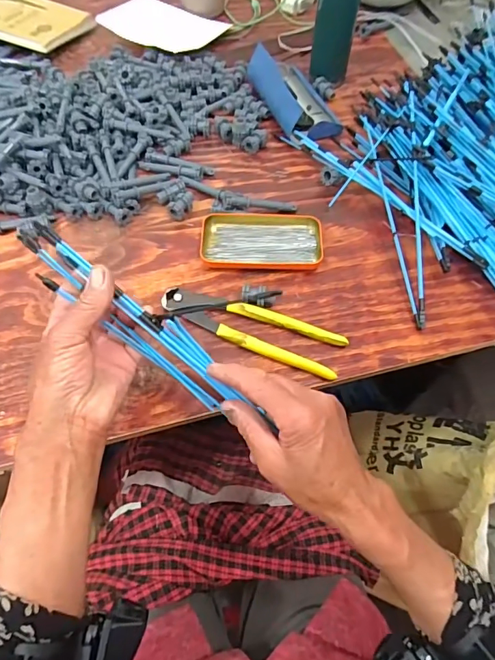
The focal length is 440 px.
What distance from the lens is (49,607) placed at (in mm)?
292

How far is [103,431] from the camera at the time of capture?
324 mm

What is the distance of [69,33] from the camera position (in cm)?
75.7

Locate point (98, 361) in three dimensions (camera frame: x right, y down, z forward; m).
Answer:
(-0.121, 0.025, 0.359)

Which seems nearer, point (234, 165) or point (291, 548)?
point (291, 548)

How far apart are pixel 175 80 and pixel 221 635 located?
0.80 metres

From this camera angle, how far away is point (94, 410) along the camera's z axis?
0.32 metres

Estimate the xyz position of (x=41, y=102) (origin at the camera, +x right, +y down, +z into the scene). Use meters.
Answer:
(-0.298, -0.330, 0.636)

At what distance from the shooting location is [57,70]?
0.72 metres

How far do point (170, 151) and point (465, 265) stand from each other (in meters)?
0.42

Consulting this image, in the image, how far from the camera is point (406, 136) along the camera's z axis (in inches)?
22.62

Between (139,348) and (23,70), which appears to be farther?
(23,70)

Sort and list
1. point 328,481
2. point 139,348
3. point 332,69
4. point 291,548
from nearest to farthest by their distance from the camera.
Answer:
1. point 328,481
2. point 139,348
3. point 291,548
4. point 332,69

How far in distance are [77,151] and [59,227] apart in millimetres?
116

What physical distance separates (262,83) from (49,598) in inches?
27.41

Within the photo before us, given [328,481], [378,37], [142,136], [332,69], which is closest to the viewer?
[328,481]

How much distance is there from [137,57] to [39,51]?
16.4cm

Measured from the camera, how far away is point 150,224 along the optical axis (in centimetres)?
57.2

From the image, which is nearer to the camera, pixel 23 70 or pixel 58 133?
pixel 58 133

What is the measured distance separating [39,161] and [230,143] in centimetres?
26.5

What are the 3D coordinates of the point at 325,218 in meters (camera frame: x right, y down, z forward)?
(0.104, -0.147, 0.582)

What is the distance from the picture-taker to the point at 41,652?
284 millimetres

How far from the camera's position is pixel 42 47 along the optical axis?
73.6 centimetres
